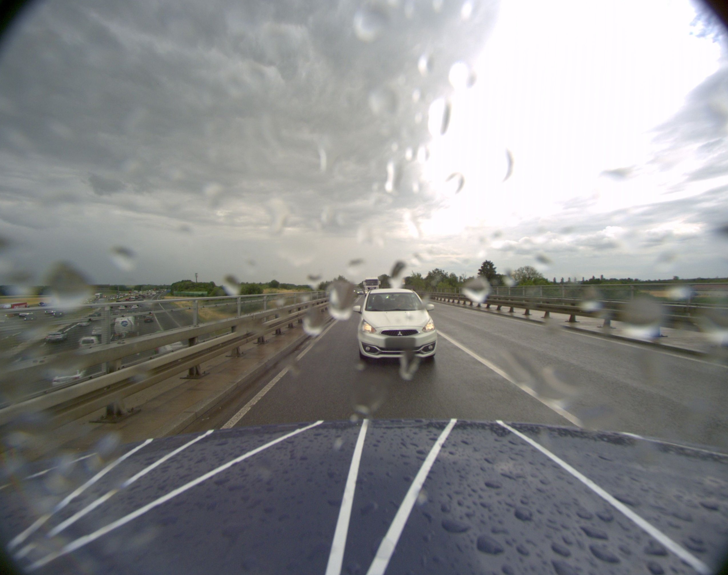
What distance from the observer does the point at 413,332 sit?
5.25m

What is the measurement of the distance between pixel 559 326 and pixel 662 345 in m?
2.93

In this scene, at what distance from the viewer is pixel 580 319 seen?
27.7 feet

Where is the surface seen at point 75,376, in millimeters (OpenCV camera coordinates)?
(-2810, 868, 2555)

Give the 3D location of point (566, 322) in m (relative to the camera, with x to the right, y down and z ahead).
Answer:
(7.94, 1.35, 10.04)

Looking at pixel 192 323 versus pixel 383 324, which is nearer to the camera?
pixel 383 324

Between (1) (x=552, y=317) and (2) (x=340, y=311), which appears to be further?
(2) (x=340, y=311)

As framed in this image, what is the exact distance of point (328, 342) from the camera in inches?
317

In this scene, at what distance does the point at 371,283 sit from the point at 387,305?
38.8m

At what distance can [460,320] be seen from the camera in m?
12.0

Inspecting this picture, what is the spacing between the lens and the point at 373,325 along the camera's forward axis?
528cm

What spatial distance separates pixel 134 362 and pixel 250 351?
11.5ft

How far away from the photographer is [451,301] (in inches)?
1000

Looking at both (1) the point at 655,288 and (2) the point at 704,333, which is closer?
(2) the point at 704,333

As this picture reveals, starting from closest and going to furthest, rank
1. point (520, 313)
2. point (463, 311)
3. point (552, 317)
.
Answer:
1. point (552, 317)
2. point (520, 313)
3. point (463, 311)

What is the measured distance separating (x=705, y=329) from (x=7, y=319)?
12112 cm

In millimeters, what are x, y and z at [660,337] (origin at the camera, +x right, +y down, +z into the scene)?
(7424, 1247, 6388)

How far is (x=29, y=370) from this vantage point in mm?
3050

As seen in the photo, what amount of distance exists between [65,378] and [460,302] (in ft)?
70.3

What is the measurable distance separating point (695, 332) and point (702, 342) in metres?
1.53

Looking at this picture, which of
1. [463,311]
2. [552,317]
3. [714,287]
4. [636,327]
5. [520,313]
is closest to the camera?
[636,327]

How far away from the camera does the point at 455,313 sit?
1500 cm

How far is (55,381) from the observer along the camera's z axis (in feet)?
7.86
